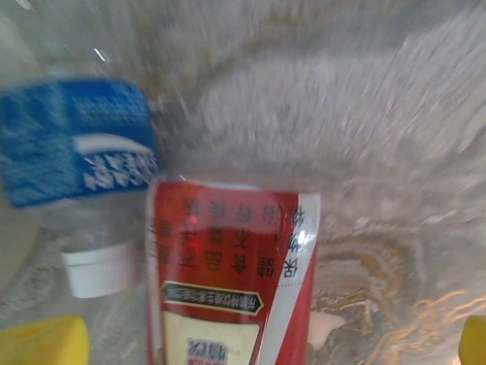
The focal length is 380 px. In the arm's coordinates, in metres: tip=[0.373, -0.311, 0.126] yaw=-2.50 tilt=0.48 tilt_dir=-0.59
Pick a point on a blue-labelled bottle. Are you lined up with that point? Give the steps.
Blue-labelled bottle: pixel (76, 145)
Going straight down, the gripper lands at: (291, 297)
Error right in the picture ~ -0.080 m
Error up in the picture ~ 0.055 m
Picture right, in the arm's axes = (cos(yaw), sin(yaw)) = (cos(-2.50), sin(-2.50)) = (-0.801, -0.598)
Picture up, in the arm's axes = (-sin(yaw), cos(yaw)) = (0.598, -0.801)
Move = error right * picture right + error up * picture up = -0.080 * (-0.801, -0.598) + 0.055 * (0.598, -0.801) = (0.097, 0.004) m
Target = tip + move = (0.373, -0.311) + (0.097, 0.004) = (0.470, -0.307) m
Length of the move = sqrt(0.097**2 + 0.004**2) = 0.097 m
Lined up (within 0.02 m)? 0.097 >= 0.02, so no
